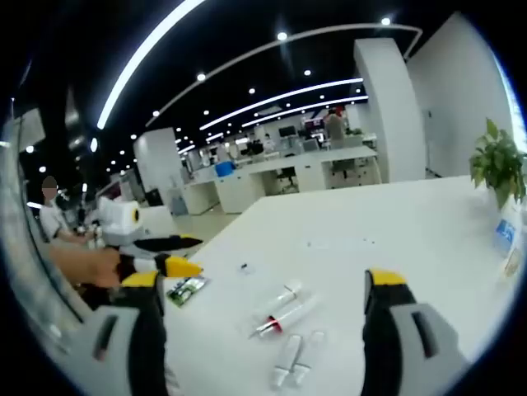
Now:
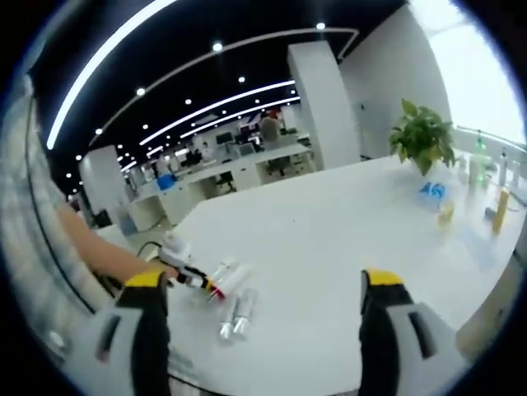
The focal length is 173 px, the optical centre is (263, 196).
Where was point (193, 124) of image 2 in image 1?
[255, 115]
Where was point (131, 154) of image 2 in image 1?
[190, 138]
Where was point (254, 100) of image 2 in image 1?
[319, 95]
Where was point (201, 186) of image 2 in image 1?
[260, 178]
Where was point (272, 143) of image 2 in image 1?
[337, 143]
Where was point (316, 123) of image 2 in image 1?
[384, 126]
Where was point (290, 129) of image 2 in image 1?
[354, 129]
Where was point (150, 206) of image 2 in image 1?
[204, 191]
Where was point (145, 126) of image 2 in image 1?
[206, 112]
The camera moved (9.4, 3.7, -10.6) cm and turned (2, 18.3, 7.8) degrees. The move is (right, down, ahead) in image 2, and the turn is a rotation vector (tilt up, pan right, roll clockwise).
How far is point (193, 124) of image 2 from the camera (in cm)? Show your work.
In image 1: (255, 115)
Lens distortion: too large to triangulate
Depth by eye ≈ 513.0 cm
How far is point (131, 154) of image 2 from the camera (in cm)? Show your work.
In image 1: (190, 138)
Lens distortion: too large to triangulate
Depth by eye ≈ 458.7 cm
